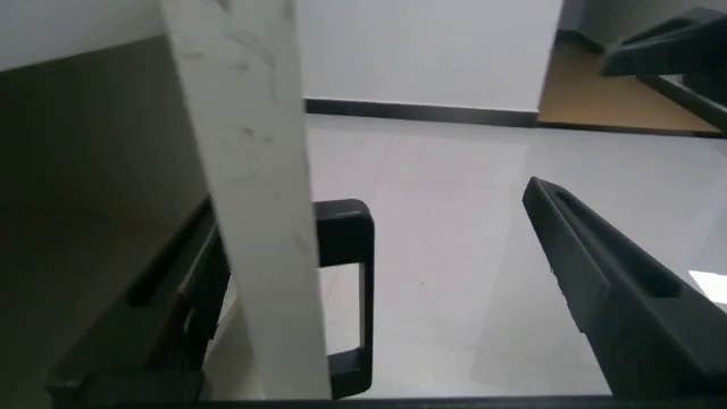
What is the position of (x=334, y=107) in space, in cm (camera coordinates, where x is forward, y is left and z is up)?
(150.6, 11.1, 41.5)

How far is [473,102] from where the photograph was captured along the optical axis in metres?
1.525

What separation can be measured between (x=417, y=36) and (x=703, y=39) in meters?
1.334

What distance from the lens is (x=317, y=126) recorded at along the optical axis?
1455 mm

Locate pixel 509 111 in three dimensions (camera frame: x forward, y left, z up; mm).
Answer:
(1512, -601, 401)

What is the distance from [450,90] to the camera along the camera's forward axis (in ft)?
4.881

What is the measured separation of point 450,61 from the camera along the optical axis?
143.1 centimetres

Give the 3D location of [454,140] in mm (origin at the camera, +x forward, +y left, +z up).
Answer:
(1447, -361, 271)

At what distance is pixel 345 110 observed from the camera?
151.6cm

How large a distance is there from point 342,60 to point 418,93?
1.068 feet

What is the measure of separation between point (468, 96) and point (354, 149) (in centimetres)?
55.6

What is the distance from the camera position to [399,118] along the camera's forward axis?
1578mm

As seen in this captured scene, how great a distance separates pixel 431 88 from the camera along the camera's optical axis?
147.9 centimetres

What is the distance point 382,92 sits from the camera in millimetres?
1479

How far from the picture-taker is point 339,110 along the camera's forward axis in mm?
1517

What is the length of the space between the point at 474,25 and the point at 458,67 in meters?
0.154

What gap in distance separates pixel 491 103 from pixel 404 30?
47.0 centimetres

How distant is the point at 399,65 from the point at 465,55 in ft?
0.839
